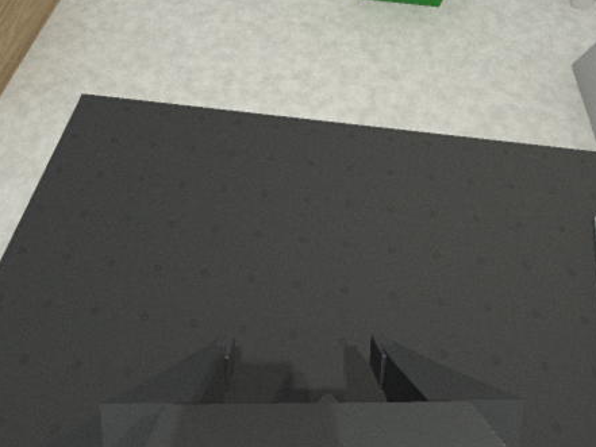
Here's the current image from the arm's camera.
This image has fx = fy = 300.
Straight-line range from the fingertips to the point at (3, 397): 19.9 centimetres.
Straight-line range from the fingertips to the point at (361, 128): 20.2 centimetres.
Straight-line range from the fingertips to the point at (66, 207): 21.8 centimetres.
